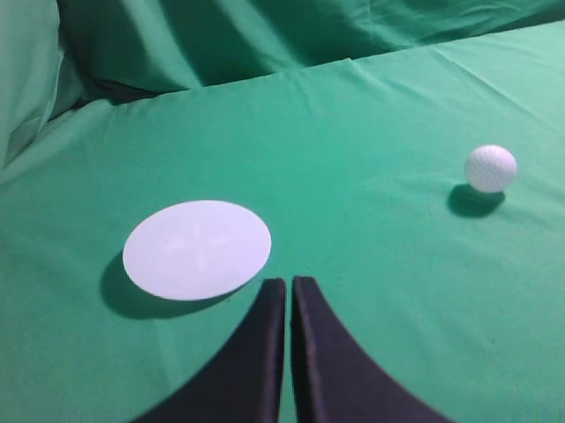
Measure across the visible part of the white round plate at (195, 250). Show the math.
Physical size ~ 11.9 cm
Endpoints: (124, 250), (269, 250)
Apparent size = 269 - 124 = 145 px
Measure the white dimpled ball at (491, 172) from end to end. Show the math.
Physical size ~ 3.9 cm
Endpoints: (491, 145), (491, 192)
Apparent size = 192 - 145 = 47 px
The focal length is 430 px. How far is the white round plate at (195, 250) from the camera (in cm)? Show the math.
Distance = focal length * physical size / apparent size = 430 * 11.9 / 145 = 35.3 cm
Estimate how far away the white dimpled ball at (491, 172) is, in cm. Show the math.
Distance = focal length * physical size / apparent size = 430 * 3.9 / 47 = 35.7 cm
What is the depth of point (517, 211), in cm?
35.3
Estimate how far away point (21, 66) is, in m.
0.548
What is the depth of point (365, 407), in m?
0.064
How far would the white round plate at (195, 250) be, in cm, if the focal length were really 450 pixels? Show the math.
Distance = focal length * physical size / apparent size = 450 * 11.9 / 145 = 36.9 cm
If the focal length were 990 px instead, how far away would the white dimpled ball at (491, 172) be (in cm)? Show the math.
Distance = focal length * physical size / apparent size = 990 * 3.9 / 47 = 82.1 cm
